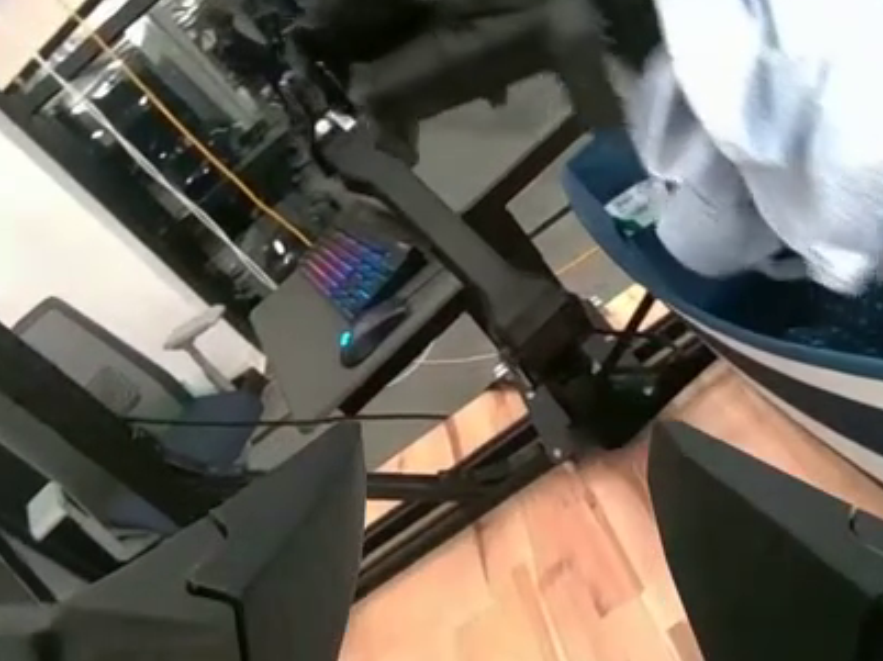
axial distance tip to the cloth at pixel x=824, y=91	8.3 in
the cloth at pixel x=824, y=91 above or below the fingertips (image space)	above
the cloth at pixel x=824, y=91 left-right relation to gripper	right
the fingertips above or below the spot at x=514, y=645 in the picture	above
